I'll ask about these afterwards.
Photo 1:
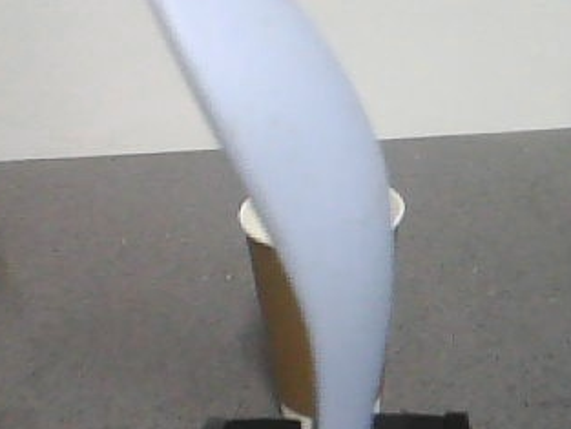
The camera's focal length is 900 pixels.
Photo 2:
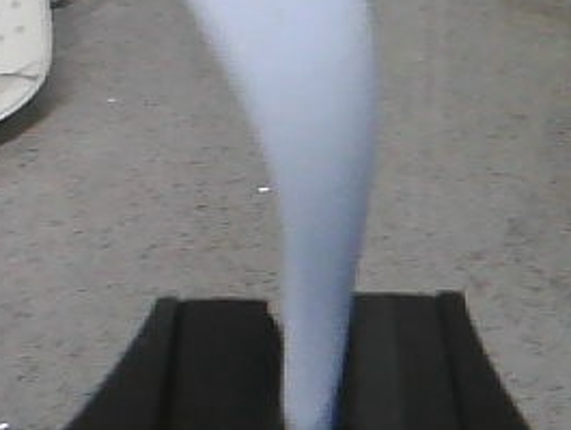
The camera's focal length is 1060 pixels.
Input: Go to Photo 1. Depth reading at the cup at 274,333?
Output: around 19.4 inches
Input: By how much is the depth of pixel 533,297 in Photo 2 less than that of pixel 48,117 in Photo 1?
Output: 14.9 inches
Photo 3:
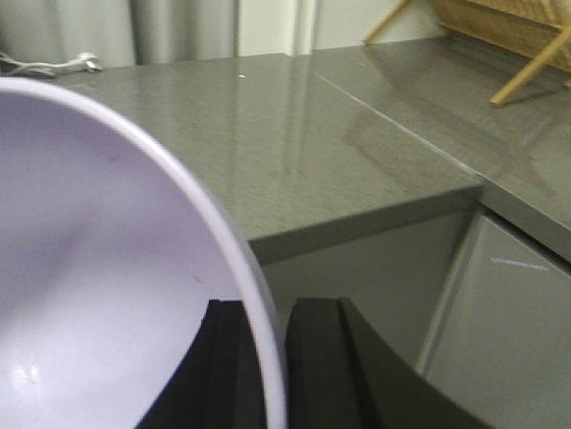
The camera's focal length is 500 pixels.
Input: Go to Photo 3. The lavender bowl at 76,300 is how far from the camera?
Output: around 6.2 inches
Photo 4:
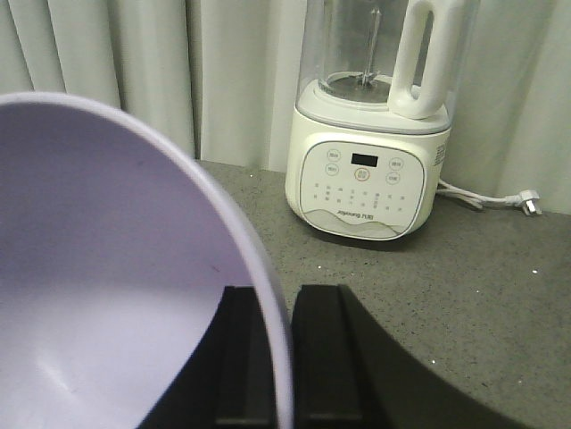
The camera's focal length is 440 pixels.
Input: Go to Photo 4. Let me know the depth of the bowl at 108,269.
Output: around 6.1 inches
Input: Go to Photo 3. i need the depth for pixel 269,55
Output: around 44.5 inches
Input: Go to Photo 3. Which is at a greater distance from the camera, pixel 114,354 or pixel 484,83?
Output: pixel 484,83
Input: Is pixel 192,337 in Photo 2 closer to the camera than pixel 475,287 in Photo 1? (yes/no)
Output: yes
